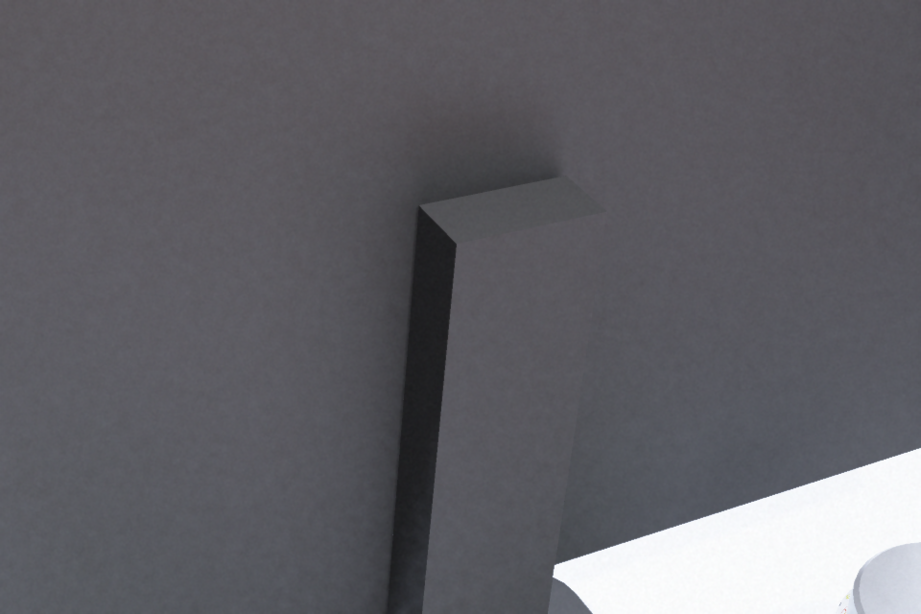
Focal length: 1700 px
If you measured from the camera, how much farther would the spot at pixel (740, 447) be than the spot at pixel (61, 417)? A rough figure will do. Close to 174 millimetres.
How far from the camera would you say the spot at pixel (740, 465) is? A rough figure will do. Depth: 694 millimetres.
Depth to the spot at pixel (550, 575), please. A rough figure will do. Roughly 626 millimetres.
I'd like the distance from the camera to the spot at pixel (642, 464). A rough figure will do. Depth: 662 millimetres.
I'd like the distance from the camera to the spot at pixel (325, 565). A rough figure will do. 604 millimetres.
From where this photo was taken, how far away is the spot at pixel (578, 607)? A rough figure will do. I'd say 780 millimetres.
